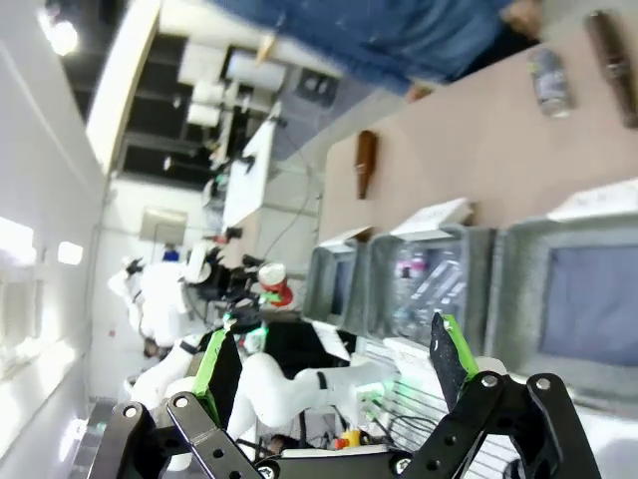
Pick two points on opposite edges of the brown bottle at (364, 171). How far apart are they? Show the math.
Actual size ≈ 19.2 cm
Edge pixels: (362, 199), (368, 131)
Size in pixels = √((368 − 362)² + (199 − 131)²) = 68 px
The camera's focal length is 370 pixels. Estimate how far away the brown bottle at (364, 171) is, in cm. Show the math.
Depth = focal length × actual size ÷ size in pixels = 370 × 19.2 ÷ 68 = 104.5 cm
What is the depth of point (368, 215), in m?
0.98
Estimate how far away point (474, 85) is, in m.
0.66
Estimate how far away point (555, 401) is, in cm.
8.1
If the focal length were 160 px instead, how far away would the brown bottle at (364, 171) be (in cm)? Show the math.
Depth = focal length × actual size ÷ size in pixels = 160 × 19.2 ÷ 68 = 45.2 cm
